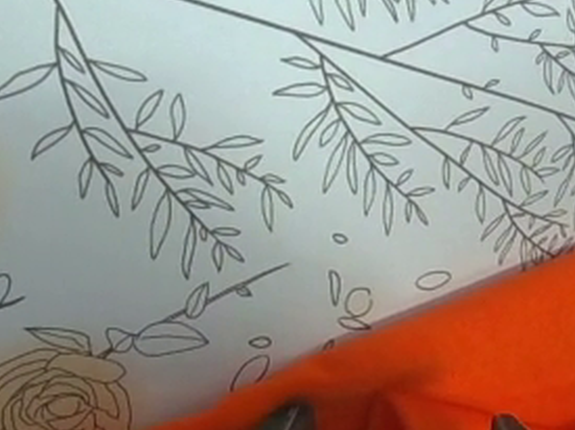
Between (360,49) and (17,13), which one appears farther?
(360,49)

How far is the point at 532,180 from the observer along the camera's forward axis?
0.158 m

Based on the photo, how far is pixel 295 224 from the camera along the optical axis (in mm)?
138

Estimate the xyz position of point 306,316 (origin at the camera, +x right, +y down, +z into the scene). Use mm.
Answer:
(3, 18, 145)

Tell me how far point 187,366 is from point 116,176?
3.5cm

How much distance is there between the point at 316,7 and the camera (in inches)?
5.01

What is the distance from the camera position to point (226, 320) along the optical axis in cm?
13.8

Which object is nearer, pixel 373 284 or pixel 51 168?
pixel 51 168

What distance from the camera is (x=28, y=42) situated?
0.112 meters

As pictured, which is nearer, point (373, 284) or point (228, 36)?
point (228, 36)

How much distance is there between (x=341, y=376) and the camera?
0.150 m

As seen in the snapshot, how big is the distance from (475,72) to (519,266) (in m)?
0.043

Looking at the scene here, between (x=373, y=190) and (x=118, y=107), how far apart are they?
0.149 ft

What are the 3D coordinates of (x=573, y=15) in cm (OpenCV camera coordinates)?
(5.2, -3.6, 14.9)

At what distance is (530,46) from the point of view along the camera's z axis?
147 mm

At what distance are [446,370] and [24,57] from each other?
94 mm

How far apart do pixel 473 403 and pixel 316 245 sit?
0.175ft

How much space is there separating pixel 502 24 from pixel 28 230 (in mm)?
84

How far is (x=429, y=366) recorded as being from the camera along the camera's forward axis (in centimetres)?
15.7

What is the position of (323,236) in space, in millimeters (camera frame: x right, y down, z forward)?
(6, 4, 141)

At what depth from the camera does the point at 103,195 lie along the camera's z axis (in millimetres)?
122
